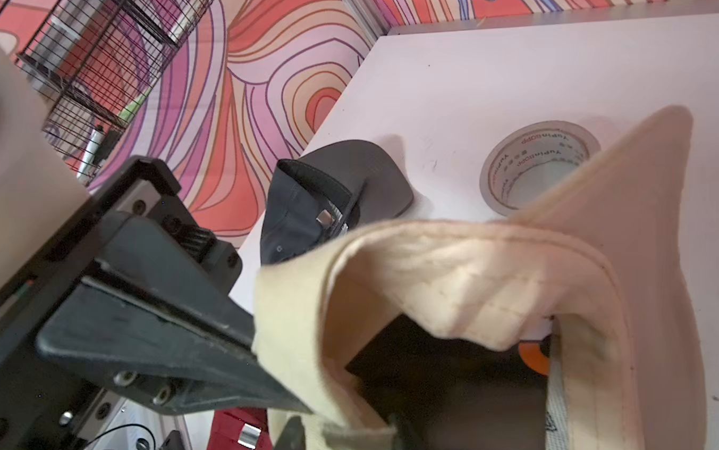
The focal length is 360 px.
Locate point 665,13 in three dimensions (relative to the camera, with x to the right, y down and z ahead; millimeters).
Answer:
(314, -202, 380)

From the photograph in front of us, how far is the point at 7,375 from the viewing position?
9.6cm

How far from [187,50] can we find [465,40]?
17.42 inches

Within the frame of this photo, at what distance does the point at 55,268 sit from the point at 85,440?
0.227 feet

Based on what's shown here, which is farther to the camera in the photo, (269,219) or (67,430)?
(269,219)

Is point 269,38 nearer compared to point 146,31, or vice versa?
point 146,31

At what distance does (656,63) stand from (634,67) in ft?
0.055

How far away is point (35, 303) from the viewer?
0.347ft

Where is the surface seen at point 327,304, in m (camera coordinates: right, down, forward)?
(-0.007, 0.015, 0.070)

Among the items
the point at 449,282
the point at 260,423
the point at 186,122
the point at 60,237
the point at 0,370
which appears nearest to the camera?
the point at 449,282

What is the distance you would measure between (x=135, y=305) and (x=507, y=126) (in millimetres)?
420

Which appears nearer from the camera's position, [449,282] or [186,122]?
[449,282]

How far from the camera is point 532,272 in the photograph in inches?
2.94

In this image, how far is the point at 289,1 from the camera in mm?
638

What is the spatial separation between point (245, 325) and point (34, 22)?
585mm

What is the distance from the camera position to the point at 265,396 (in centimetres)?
10.7

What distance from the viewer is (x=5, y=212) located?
10.1cm

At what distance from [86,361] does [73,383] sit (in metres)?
0.042

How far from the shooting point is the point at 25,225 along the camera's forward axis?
0.110 metres

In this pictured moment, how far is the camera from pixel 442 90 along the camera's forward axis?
526 millimetres

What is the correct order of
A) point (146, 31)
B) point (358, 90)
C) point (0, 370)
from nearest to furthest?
point (0, 370) → point (146, 31) → point (358, 90)

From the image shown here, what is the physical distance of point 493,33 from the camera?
0.515 meters

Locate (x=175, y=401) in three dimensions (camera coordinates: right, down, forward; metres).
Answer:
(-0.070, 0.063, 0.133)
